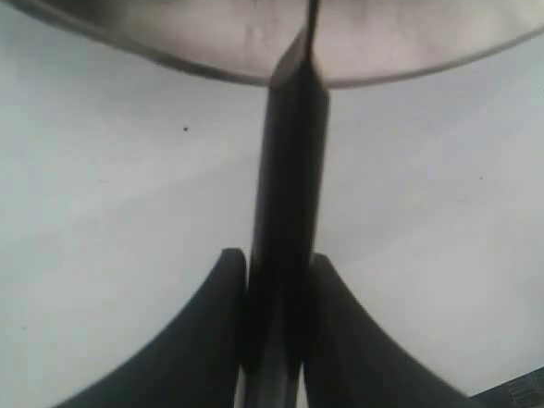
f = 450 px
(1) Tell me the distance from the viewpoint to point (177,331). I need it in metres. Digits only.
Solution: 0.080
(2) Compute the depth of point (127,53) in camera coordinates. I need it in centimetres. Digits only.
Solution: 11.8
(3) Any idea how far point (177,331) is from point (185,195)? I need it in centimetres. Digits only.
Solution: 8.3
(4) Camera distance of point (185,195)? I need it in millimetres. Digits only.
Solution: 158
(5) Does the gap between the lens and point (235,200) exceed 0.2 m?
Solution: nope
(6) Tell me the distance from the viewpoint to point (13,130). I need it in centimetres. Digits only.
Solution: 12.2
